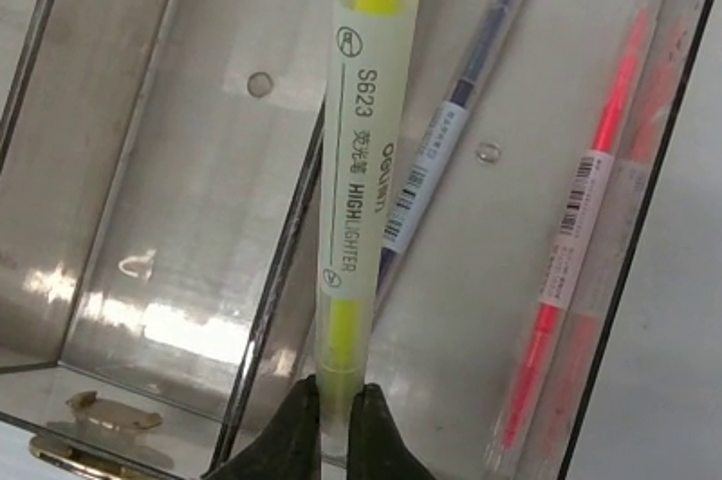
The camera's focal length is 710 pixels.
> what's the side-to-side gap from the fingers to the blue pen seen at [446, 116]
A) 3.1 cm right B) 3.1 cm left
A
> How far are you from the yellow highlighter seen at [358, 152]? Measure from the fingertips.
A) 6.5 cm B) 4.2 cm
A
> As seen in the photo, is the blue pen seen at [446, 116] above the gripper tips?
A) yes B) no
A
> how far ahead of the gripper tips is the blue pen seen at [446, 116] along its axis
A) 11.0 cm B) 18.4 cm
A
